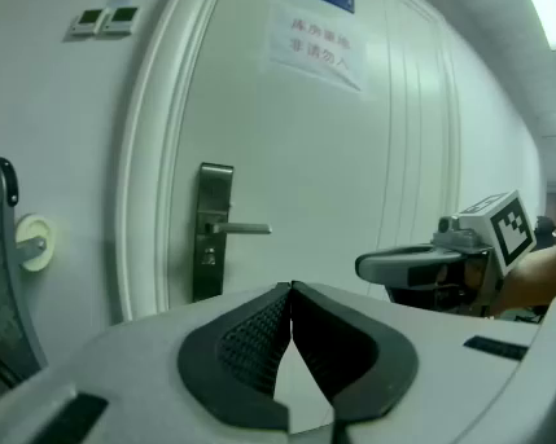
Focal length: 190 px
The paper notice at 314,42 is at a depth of 0.39 metres.
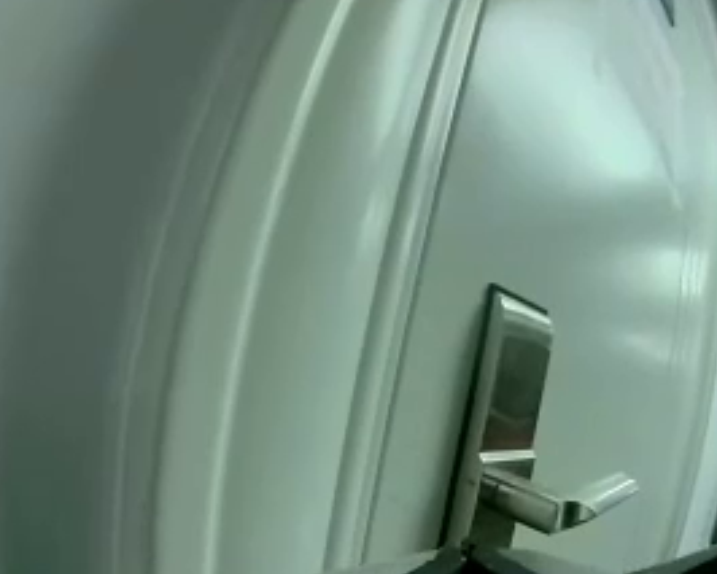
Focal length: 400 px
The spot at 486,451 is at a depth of 0.22 metres.
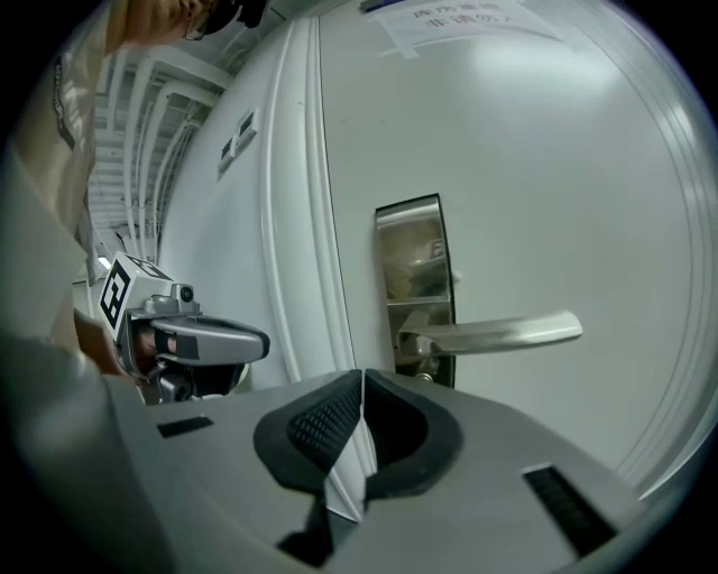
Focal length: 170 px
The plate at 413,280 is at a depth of 0.16 metres.
